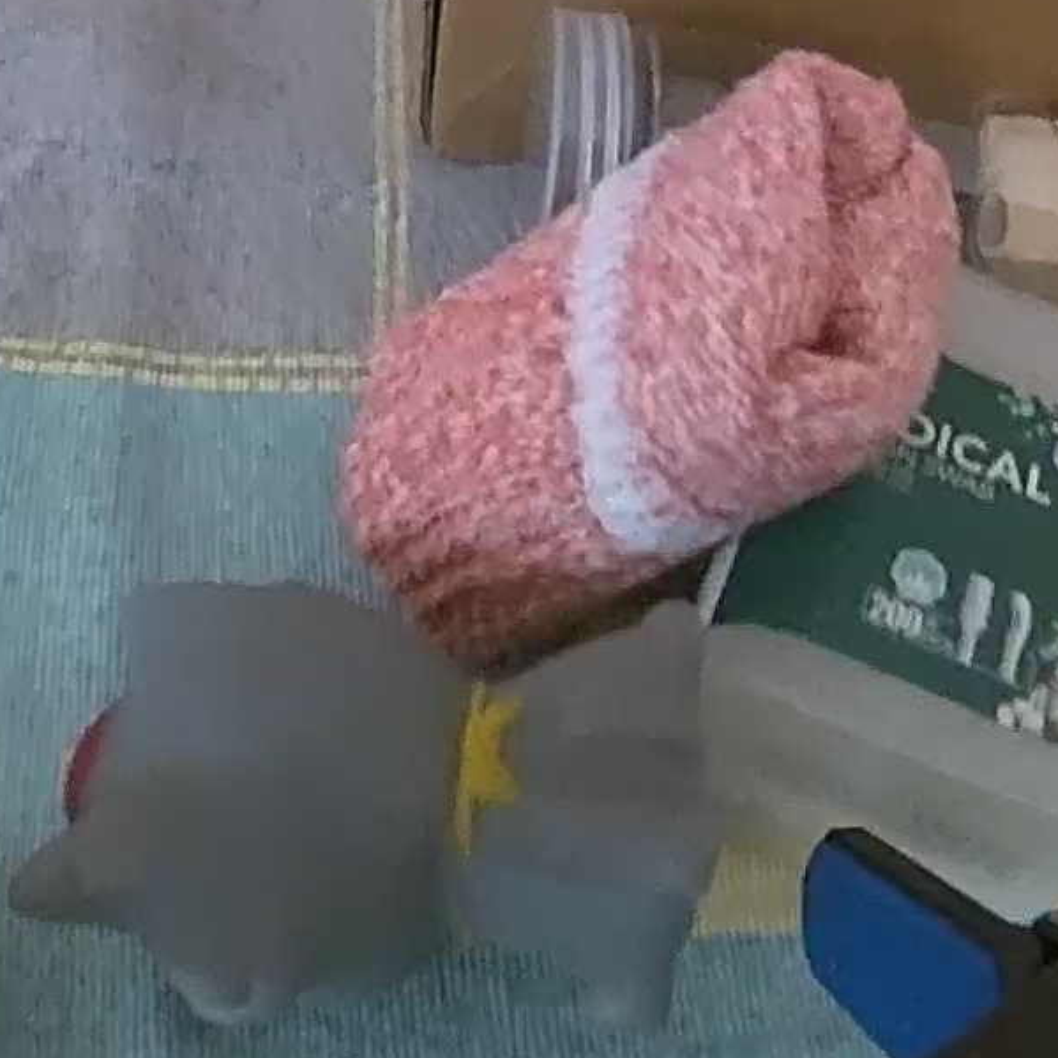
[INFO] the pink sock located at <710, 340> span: 90 millimeters
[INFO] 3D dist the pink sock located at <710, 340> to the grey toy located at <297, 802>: 64 millimeters
